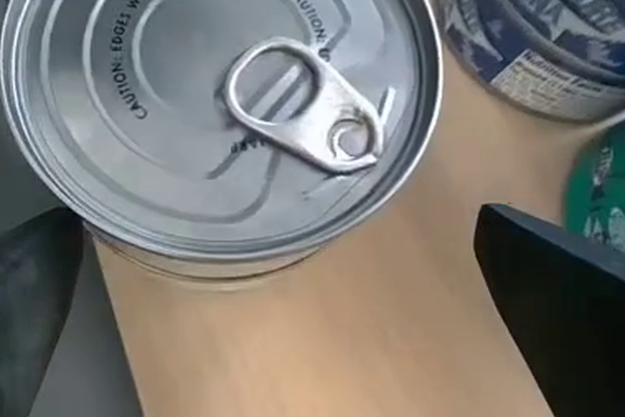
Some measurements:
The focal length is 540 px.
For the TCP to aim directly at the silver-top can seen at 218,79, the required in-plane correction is 15 millimeters left and 31 millimeters up.
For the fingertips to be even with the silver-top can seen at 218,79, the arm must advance 5 millimeters.
